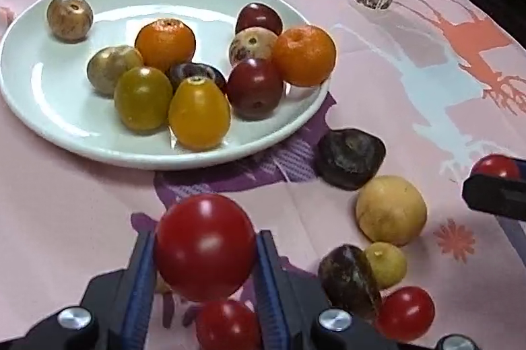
Hey, how would you shift the white plate located at (x=43, y=83) so it ends up where the red tomato located at (x=204, y=238) is? Use the camera's left/right, up/down and forward/back. Give it in metres. Positive means right and up and forward. Format: JSON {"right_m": 0.121, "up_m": -0.066, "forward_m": -0.190}
Is the red tomato located at (x=204, y=238) too wide to fit between gripper fingers that open to 0.01 m? Format: JSON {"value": true}
